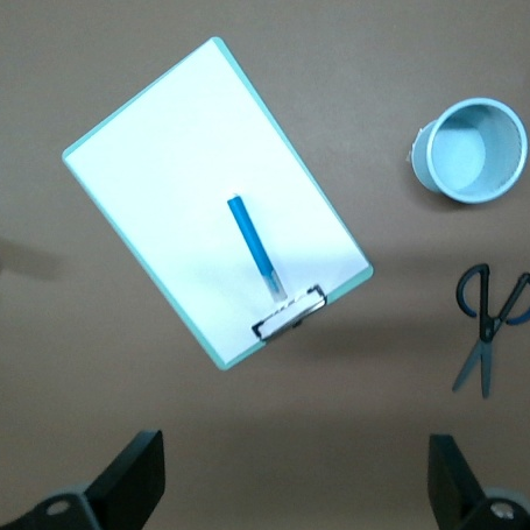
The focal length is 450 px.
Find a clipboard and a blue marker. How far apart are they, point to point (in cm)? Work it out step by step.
Clipboard: pixel (196, 140), depth ≈ 49.7 cm
Blue marker: pixel (238, 209), depth ≈ 49.6 cm
Difference across the image ≈ 9.0 cm
Depth difference = 49.7 - 49.6 = 0.1 cm
Distance = √(difference across the image² + depth difference²) = √(9.0² + 0.1²) = 9.0 cm
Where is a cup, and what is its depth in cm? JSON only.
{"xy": [468, 156], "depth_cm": 49.0}
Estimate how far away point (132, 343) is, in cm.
54.7
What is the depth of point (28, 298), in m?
0.54
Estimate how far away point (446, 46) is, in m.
0.47
